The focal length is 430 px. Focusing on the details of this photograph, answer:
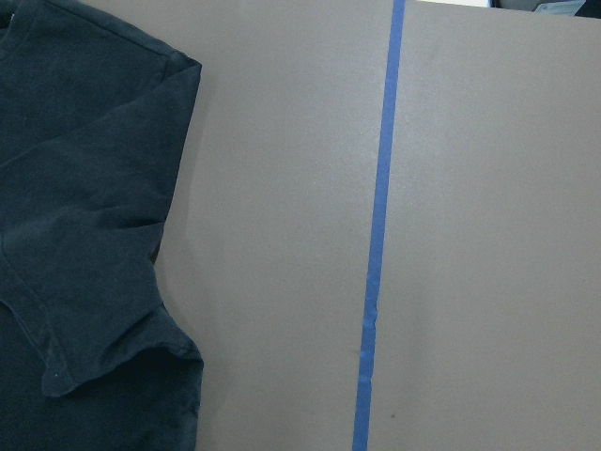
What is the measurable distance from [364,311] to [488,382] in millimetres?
98

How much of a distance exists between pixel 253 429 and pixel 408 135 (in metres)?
0.25

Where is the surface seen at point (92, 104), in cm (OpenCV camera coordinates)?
(-17.2, -9.8, 35.7)

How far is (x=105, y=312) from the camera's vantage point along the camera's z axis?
0.974ft

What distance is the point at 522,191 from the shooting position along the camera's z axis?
34.1cm

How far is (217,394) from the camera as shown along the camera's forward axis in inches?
11.85

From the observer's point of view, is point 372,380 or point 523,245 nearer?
point 372,380

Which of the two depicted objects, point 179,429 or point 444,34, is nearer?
point 179,429

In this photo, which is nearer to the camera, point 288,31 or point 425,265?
point 425,265

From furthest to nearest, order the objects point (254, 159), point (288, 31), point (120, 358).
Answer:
point (288, 31) > point (254, 159) > point (120, 358)

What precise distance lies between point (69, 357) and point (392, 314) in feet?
0.75

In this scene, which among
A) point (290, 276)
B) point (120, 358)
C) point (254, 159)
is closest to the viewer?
point (120, 358)

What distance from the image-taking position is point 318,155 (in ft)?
1.14

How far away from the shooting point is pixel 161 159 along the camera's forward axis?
1.131ft

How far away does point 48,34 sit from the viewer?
371 mm

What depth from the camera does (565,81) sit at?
36.7 cm

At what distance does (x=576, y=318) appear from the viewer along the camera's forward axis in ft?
1.03

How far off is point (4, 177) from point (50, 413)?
0.603ft

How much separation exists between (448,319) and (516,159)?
0.466 ft

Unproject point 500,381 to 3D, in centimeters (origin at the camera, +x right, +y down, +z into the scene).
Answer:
(13.9, 11.0, 30.4)

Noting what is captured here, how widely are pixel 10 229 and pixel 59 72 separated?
0.14 m

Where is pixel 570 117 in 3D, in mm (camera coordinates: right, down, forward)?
(222, -88, 358)

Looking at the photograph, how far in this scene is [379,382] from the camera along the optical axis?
11.91 inches
